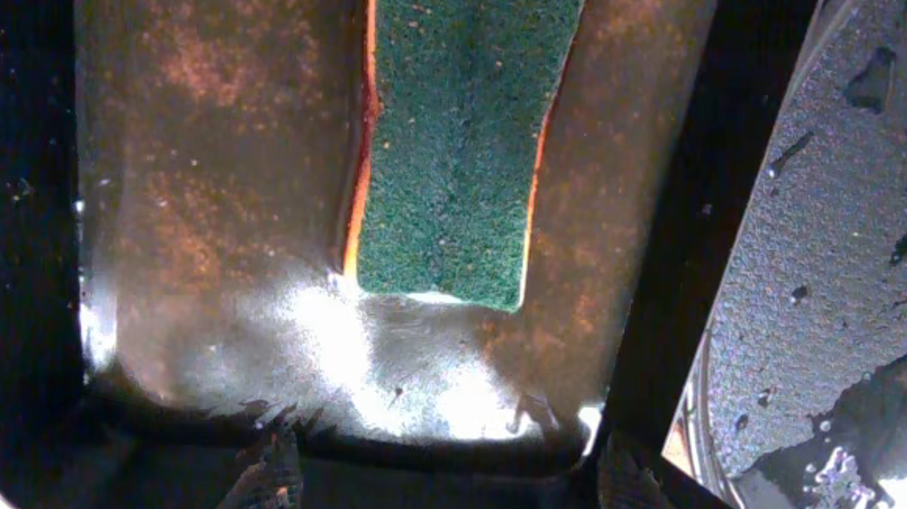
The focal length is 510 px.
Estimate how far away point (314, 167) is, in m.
0.15
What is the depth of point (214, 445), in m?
0.17
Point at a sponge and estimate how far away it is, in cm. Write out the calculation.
Pixel: (465, 50)
Edges: (365, 129), (540, 152)
Size in pixels = sqrt((540 - 365)^2 + (152 - 129)^2) = 177 px
Real size ≈ 4.4 cm
Depth = focal length * real size / size in pixels = 510 * 4.4 / 177 = 12.7 cm
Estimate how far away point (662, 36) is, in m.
0.15
